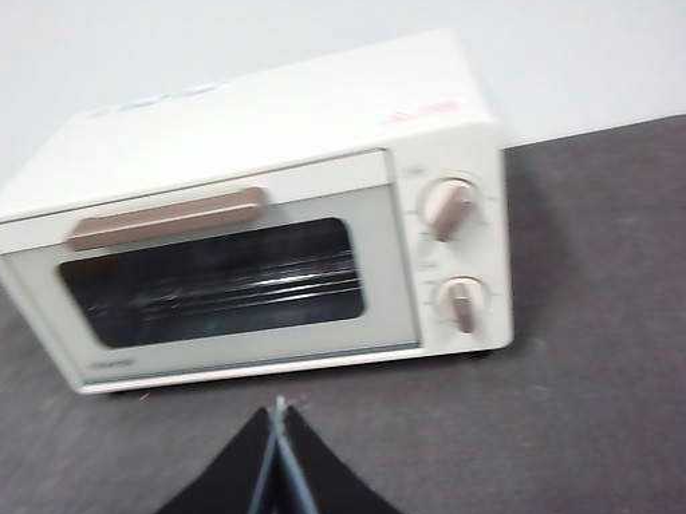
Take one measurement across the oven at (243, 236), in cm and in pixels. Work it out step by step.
Physical size ≈ 25.2 cm
Edge pixels: (227, 85), (259, 374)
Size in the image = √((259 - 227)² + (374 - 85)²) = 291 px
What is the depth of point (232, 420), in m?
0.494
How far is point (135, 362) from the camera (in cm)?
50.5
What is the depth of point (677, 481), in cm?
36.3
